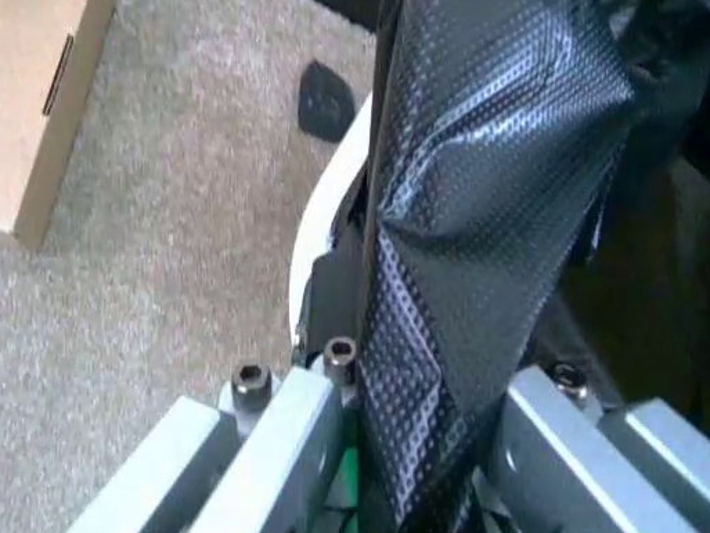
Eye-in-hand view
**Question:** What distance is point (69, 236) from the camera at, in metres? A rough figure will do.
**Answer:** 0.34 m.

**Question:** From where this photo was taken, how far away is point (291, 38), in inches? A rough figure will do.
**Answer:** 17 in.

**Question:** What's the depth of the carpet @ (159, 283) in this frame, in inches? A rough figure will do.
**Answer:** 14 in.

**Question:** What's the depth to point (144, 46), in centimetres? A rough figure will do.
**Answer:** 38 cm.

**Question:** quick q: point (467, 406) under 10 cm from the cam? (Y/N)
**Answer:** Y.

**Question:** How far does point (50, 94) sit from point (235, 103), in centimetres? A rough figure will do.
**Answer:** 15 cm.

